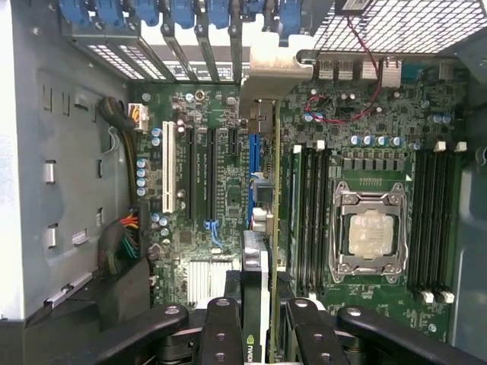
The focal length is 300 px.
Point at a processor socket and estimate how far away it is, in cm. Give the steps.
Pixel: (369, 233)
Edges: (368, 192), (368, 274)
Size in pixels = 274 - 192 = 82 px
Actual size ~ 8.3 cm
Distance = focal length * actual size / size in pixels = 300 * 8.3 / 82 = 30.4 cm
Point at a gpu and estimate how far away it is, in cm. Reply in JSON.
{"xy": [256, 299], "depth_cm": 12.5}
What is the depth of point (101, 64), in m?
0.23
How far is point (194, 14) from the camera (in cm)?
17.2
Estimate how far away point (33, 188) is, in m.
0.16
